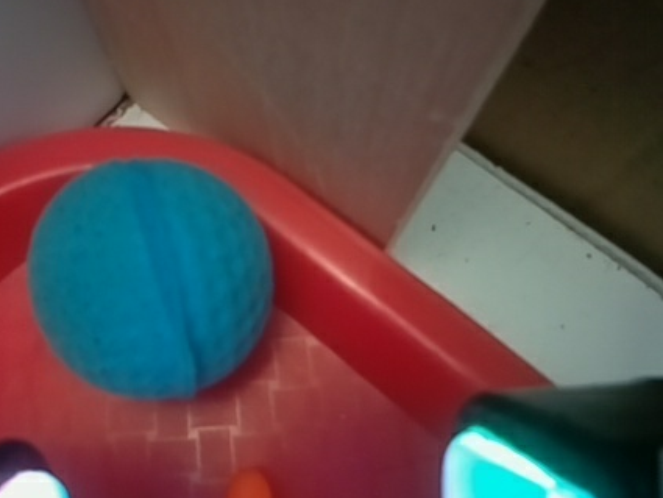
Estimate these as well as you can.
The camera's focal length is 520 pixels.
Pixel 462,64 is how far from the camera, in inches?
Approximately 2.2in.
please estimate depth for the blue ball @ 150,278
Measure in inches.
Approximately 2.6in.
